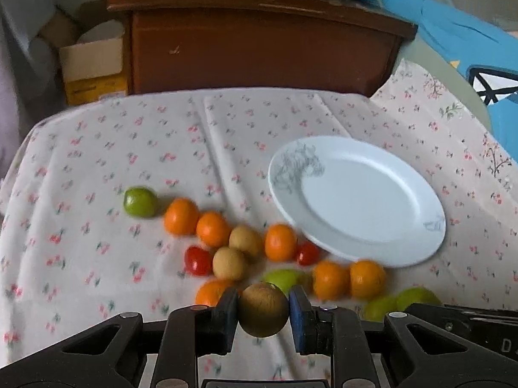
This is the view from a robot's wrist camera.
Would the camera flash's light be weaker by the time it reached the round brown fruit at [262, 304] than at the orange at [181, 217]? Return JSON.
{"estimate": "no"}
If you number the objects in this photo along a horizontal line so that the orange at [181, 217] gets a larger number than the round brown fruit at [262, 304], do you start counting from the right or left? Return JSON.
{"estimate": "right"}
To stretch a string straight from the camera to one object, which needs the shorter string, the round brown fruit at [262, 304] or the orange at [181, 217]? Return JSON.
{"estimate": "the round brown fruit"}
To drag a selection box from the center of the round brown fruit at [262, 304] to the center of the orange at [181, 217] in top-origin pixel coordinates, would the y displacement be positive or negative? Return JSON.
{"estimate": "negative"}
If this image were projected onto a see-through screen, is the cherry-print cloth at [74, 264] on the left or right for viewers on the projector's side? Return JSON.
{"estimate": "left"}
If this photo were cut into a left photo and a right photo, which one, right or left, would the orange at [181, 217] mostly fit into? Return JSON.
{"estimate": "left"}
